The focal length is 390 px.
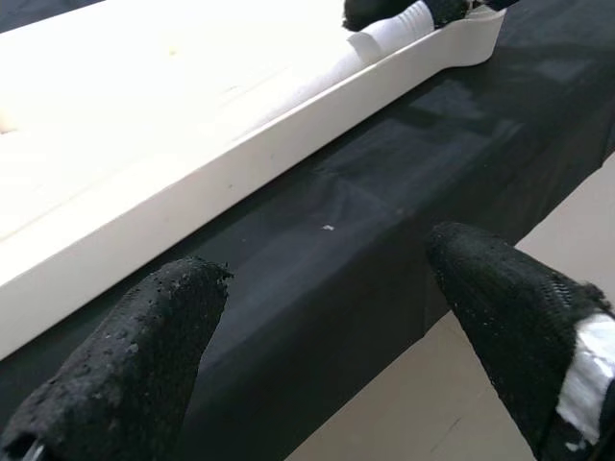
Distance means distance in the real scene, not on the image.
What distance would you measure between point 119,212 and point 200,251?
44 mm

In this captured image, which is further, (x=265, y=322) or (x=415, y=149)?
(x=415, y=149)

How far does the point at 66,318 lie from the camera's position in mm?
195

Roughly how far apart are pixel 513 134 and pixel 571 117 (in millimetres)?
60

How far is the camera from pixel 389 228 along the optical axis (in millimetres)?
208

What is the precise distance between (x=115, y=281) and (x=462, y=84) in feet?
0.86

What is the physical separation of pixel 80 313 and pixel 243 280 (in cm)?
8.2

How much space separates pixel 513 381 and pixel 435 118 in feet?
0.72

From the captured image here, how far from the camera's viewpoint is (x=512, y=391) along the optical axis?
0.07 meters

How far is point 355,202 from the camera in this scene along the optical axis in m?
0.22

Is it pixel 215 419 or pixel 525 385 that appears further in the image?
pixel 215 419

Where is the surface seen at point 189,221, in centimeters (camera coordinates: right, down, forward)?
(-6.4, -0.6, 20.9)

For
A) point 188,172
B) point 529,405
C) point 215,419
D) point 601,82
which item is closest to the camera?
point 529,405

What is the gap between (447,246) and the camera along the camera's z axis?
94 millimetres

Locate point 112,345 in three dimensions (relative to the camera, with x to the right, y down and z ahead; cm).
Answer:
(-3.1, 1.8, 6.2)

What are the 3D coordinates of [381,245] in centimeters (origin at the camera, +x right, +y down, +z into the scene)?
(3.6, 0.6, 20.3)

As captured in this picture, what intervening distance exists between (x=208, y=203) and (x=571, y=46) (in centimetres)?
30.4

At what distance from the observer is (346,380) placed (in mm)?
226

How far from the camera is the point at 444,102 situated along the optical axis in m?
0.27

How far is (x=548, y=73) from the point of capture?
11.23 inches

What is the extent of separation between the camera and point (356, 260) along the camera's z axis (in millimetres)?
198

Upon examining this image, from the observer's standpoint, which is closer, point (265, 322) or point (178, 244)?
point (265, 322)

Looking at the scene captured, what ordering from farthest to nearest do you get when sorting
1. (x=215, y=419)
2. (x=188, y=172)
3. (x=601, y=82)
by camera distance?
(x=601, y=82)
(x=188, y=172)
(x=215, y=419)
